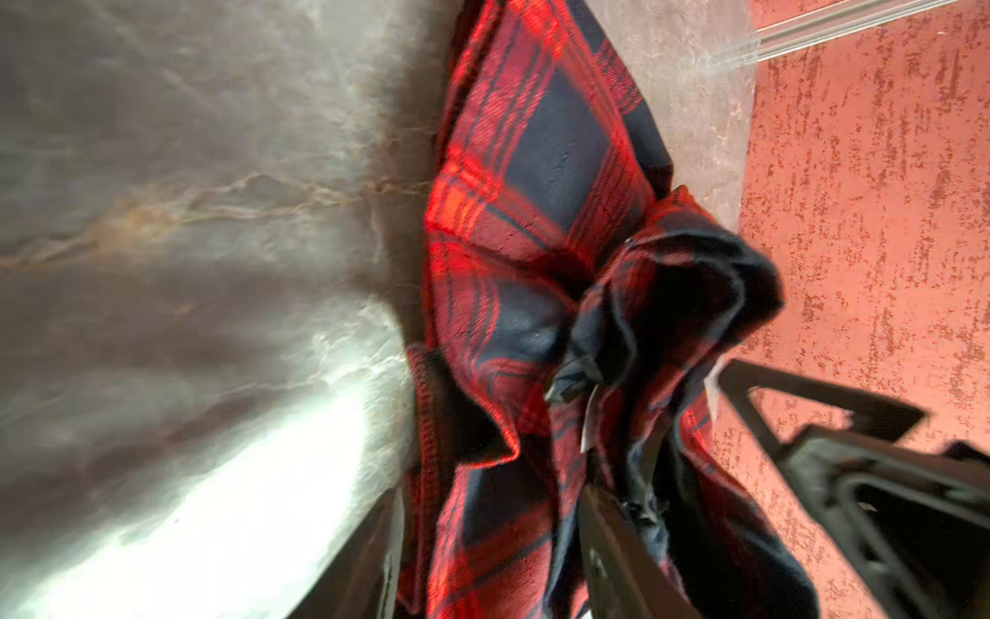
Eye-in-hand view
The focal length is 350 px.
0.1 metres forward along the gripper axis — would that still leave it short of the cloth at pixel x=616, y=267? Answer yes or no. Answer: No
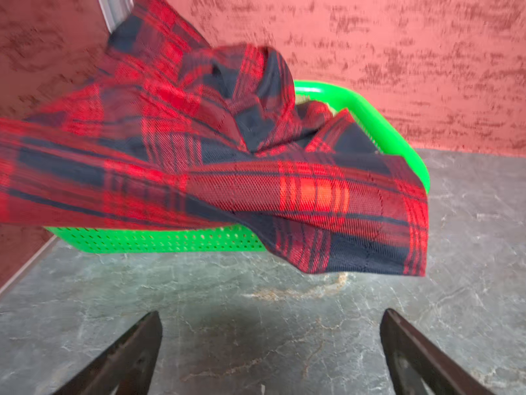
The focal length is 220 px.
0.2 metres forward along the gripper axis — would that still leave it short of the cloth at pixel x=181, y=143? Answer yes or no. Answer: No
